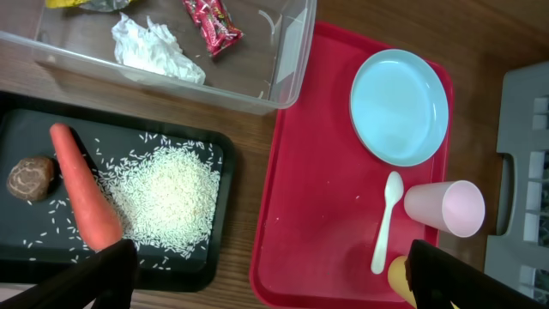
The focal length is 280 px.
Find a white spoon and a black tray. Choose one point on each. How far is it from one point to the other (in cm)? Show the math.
White spoon: at (395, 185), depth ~ 43.6 cm
Black tray: at (29, 114), depth ~ 31.2 cm
Offset across the image ~ 47.7 cm
Depth offset = 43.6 - 31.2 = 12.4 cm
Straight-line distance = sqrt(offset across the image**2 + depth offset**2) = sqrt(47.7**2 + 12.4**2) = 49.3 cm
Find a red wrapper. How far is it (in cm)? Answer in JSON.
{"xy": [208, 13], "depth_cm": 35.0}
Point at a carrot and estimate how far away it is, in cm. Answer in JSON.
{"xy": [98, 222], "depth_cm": 29.3}
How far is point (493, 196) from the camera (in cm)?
50.5
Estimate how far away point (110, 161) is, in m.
0.331
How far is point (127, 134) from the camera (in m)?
0.338
